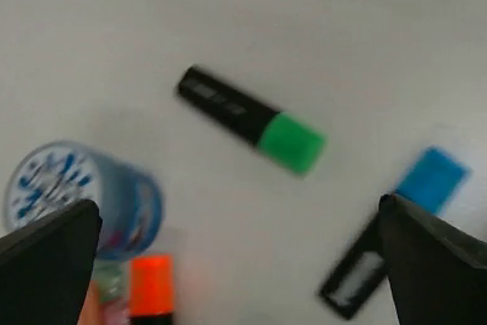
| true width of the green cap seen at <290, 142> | 3.4 cm |
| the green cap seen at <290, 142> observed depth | 28.8 cm |
